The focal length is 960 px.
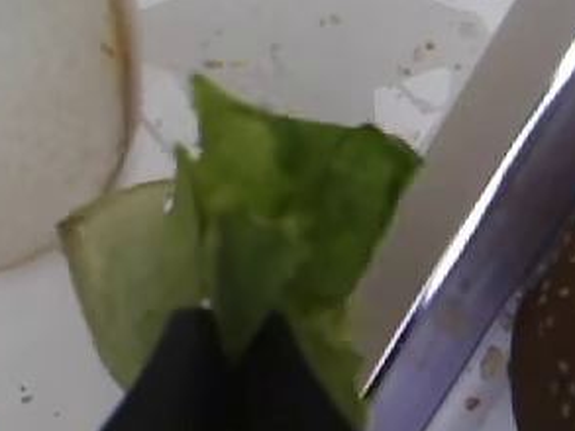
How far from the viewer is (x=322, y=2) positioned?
0.21 metres

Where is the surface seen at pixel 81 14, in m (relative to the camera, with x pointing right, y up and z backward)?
(-0.043, 0.042, -0.195)

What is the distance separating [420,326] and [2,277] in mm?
101

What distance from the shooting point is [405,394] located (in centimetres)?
24.1

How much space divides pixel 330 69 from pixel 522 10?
4.3 cm

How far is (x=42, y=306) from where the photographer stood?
23.4cm

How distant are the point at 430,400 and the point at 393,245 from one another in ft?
0.14

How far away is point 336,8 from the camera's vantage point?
207 mm

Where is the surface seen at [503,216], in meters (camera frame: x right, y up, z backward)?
(0.049, 0.000, -0.223)

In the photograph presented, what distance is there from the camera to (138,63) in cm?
21.2

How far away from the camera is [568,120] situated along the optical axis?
21.4cm

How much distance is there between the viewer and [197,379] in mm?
99

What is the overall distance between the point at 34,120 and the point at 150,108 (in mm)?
27

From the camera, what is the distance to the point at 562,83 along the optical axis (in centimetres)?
21.1

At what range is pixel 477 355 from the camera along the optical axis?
237mm

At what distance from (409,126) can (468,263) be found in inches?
1.43

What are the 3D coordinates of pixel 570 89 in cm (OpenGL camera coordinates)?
(6.1, 2.8, -21.2)

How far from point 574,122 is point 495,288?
0.04 m
